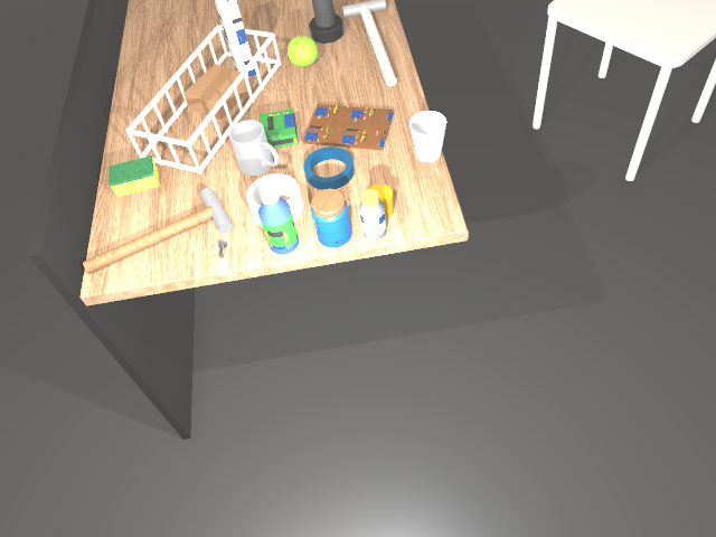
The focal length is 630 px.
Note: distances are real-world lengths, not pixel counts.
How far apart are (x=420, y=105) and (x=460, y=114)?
998 mm

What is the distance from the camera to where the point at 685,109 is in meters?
2.226

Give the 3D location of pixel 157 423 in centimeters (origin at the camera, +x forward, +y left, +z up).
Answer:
(170.9, 54.3, -41.9)

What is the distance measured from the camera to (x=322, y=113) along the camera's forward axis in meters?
1.391

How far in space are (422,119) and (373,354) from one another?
745 millimetres

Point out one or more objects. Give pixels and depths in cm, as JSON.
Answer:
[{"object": "jar", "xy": [331, 217], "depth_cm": 110.1}, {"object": "cup", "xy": [427, 143], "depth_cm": 122.9}, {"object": "sponge", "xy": [133, 176], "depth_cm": 128.7}, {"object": "bottle", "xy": [373, 216], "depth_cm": 111.7}]

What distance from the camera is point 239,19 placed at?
1.400 m

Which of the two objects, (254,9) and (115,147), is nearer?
(115,147)

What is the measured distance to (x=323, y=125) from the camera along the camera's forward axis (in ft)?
4.480

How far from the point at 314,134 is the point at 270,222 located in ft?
1.078

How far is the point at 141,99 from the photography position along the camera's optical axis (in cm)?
150.7

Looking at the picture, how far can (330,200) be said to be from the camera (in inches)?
43.62

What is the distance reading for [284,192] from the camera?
1.257 metres

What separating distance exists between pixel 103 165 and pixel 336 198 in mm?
591

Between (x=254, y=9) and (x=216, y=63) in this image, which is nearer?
(x=216, y=63)

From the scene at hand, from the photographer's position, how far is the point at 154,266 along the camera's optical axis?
1.188 metres

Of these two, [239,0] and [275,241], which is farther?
[239,0]

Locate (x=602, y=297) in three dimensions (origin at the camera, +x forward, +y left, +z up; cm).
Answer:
(180.2, -69.7, -8.1)
